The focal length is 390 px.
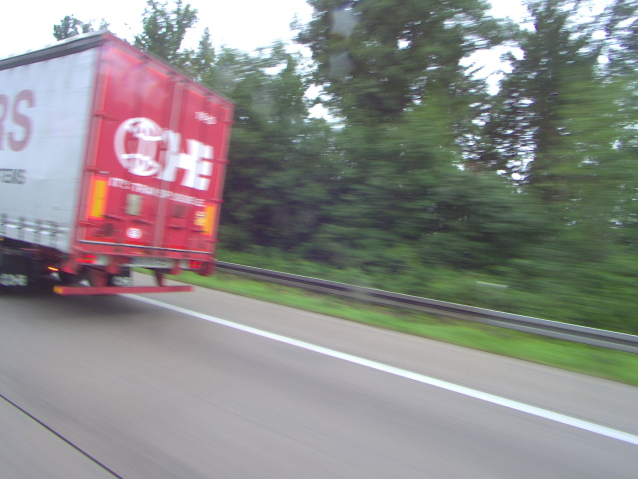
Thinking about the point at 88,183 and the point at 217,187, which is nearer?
the point at 88,183

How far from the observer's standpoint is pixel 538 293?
1123 cm

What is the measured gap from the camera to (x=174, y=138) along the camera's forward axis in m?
5.57

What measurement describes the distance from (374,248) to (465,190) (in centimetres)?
375

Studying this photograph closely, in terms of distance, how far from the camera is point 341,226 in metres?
16.4

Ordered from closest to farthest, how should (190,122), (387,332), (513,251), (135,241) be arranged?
(135,241) → (190,122) → (387,332) → (513,251)

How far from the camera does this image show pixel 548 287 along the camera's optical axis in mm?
12208

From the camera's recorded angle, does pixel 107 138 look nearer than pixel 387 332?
Yes

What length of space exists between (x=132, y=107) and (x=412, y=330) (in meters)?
6.72

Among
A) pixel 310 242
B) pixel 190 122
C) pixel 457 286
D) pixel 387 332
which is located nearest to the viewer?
pixel 190 122

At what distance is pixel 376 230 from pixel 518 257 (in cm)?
543

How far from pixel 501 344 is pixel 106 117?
7734 millimetres

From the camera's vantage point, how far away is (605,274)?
1129 cm

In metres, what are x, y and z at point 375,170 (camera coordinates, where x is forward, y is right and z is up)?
(17.86, 2.52, 2.97)

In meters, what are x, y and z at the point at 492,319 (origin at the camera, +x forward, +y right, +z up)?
(8.22, 3.61, -1.62)

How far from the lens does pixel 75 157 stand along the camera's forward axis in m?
4.82

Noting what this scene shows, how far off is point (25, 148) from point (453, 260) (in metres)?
12.3

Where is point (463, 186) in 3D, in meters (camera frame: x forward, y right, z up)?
(13.45, 4.89, 1.73)

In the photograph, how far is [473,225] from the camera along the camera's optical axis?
1429 cm

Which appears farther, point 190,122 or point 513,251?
point 513,251

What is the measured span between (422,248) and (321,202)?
592 centimetres

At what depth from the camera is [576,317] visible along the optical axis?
10.6 meters

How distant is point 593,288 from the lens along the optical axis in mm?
11225
